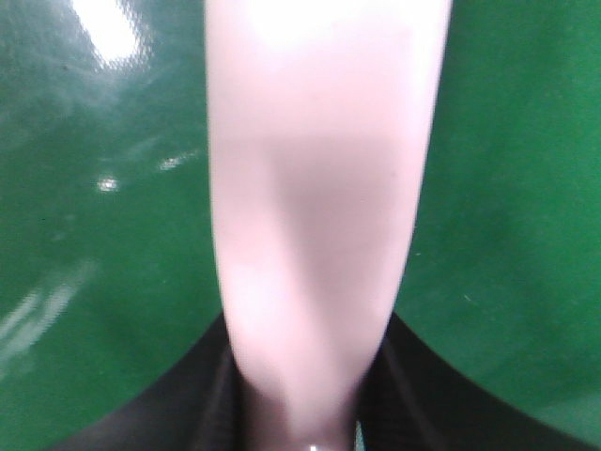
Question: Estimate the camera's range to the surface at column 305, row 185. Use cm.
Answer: Approx. 8.2 cm

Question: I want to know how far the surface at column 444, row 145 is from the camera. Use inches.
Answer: Approx. 5.9 in

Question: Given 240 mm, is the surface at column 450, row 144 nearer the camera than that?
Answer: Yep

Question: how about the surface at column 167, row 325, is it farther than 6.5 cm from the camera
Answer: Yep

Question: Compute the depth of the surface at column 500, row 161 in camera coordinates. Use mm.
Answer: Approx. 153 mm

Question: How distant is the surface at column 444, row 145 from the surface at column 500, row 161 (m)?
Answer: Approx. 0.021 m

